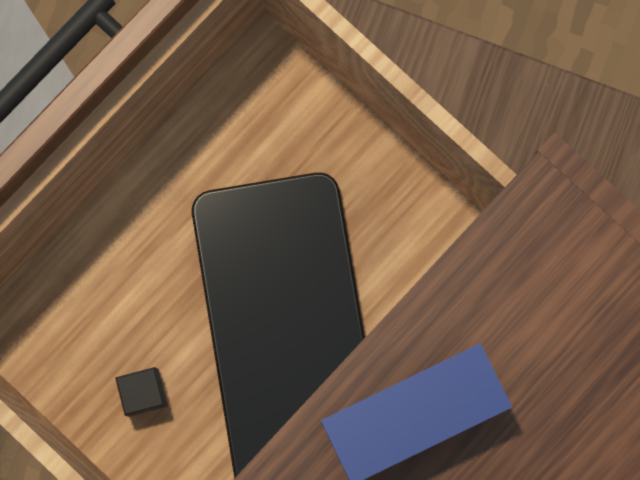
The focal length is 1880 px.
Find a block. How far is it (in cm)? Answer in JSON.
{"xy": [141, 392], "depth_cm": 92.2}
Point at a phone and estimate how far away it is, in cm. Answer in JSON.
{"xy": [275, 299], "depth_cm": 94.2}
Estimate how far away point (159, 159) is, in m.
0.959
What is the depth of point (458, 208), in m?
0.955
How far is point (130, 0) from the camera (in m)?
1.996
